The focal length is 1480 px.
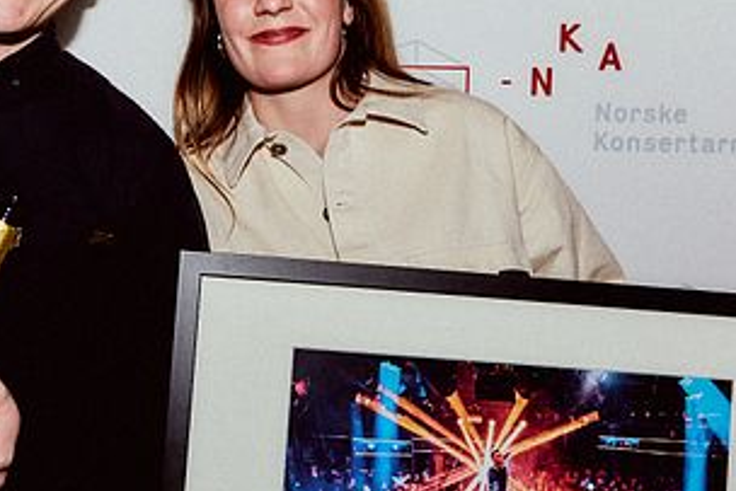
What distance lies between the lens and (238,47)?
1726 mm

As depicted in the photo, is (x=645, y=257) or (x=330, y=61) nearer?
(x=330, y=61)

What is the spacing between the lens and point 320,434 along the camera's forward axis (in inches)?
61.3

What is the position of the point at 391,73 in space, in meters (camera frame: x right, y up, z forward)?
(0.03, 0.21, 1.82)

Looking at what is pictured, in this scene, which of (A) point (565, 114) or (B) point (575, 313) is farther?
(A) point (565, 114)

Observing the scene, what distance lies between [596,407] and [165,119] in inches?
28.4

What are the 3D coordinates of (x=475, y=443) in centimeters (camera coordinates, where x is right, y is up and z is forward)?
(11, -21, 158)

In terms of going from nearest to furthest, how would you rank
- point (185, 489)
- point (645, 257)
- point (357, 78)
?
point (185, 489) → point (357, 78) → point (645, 257)

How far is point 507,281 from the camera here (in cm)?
158

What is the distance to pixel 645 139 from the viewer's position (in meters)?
2.13

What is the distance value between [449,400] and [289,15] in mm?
481

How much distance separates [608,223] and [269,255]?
0.63 meters

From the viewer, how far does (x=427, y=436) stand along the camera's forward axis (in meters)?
1.58

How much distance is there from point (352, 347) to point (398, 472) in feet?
0.46

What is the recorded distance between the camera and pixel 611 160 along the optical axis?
212cm

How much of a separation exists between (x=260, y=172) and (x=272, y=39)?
0.52 ft

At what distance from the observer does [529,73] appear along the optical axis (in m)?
2.08

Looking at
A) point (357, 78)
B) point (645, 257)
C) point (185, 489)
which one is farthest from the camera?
point (645, 257)

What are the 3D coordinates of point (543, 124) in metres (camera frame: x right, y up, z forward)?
(0.24, 0.17, 2.09)

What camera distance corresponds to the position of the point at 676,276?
2.15 meters

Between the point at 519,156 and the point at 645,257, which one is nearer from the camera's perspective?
the point at 519,156

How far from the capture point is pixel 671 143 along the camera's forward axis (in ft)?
7.00

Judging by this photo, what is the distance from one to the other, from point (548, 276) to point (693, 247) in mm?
452
